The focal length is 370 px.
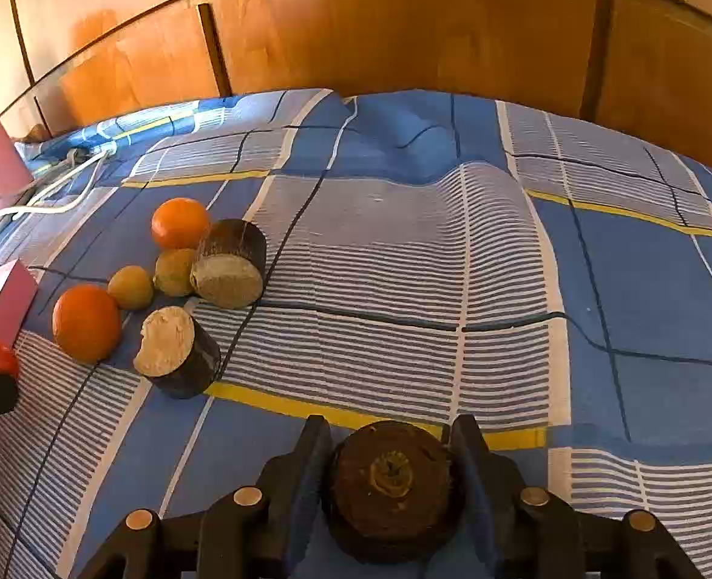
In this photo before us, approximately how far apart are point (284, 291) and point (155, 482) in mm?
102

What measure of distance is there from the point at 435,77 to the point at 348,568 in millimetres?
374

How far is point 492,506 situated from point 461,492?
0.96 inches

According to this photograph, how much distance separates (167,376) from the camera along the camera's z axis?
0.416ft

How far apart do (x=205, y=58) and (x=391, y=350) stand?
39.5cm

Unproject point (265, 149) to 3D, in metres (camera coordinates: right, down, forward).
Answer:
(-0.069, -0.106, 0.263)

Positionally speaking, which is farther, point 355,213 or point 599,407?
point 355,213

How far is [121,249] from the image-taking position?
0.224 m

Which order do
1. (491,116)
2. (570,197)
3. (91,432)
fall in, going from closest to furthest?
(91,432), (570,197), (491,116)

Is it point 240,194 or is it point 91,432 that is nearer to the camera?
point 91,432

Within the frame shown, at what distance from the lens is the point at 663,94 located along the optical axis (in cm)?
23.8

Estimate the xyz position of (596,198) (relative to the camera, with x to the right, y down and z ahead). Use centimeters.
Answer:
(15.1, -6.2, 19.8)

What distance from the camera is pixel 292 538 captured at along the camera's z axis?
65 millimetres

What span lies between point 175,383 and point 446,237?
0.140 meters

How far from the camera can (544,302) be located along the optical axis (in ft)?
0.432

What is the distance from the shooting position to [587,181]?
0.686 feet

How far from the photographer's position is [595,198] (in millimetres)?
198

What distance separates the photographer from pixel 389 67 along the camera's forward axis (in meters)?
0.318

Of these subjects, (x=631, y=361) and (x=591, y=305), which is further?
(x=591, y=305)

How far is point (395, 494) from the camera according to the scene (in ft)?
0.288

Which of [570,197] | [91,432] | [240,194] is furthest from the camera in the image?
[240,194]

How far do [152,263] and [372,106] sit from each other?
215 millimetres

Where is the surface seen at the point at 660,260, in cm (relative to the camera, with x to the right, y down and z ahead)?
(17.1, -2.2, 16.0)
